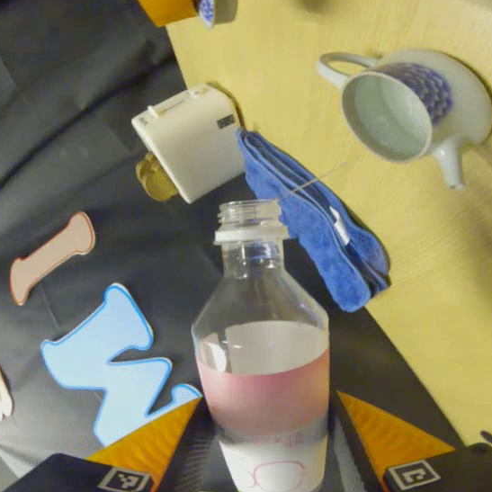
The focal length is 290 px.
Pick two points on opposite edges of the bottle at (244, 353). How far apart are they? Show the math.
True span ≈ 5.3 cm
Endpoints: (195, 353), (328, 353)
Apparent span = 328 − 195 = 133 px
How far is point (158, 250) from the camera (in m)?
0.539
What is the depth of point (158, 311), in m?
0.518
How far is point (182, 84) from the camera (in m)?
0.449
